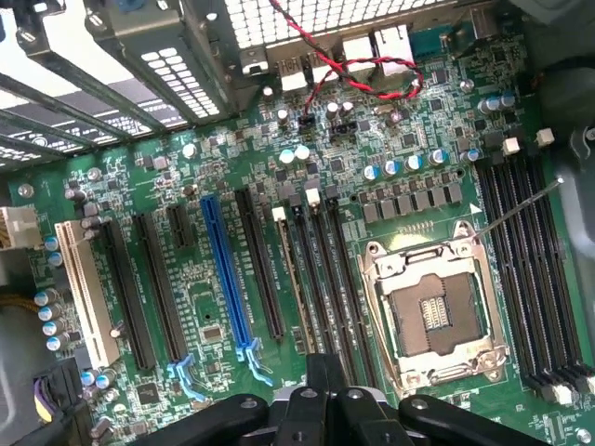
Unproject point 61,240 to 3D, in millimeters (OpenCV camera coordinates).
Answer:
(-132, 7, 204)

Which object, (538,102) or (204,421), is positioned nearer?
(204,421)

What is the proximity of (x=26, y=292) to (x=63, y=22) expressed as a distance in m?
0.171

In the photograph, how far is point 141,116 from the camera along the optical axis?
0.605ft

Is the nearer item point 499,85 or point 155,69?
point 155,69

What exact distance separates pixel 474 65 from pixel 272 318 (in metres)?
0.195

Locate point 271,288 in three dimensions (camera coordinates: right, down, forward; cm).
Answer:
(-1.5, 3.7, 22.1)

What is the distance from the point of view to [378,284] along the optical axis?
220 millimetres

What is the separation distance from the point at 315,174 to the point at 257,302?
0.086m

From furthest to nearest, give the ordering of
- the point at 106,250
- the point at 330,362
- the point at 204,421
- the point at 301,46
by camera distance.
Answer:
the point at 106,250 > the point at 301,46 > the point at 330,362 > the point at 204,421

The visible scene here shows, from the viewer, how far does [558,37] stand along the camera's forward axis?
0.644ft

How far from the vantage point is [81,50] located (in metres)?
0.117

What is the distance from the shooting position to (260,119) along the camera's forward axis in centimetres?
22.0

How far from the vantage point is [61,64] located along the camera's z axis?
0.393 ft

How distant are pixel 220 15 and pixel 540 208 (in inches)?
8.12

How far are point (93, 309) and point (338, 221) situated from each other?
15.0 centimetres

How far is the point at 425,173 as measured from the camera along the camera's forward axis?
0.222 m

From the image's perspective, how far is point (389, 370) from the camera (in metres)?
0.224

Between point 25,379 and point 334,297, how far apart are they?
181 mm

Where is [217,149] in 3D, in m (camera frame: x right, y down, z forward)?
(-0.048, -0.047, 0.220)

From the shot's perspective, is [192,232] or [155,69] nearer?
[155,69]

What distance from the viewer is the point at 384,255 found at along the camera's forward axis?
223 millimetres

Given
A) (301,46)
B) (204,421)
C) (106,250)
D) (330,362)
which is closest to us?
(204,421)
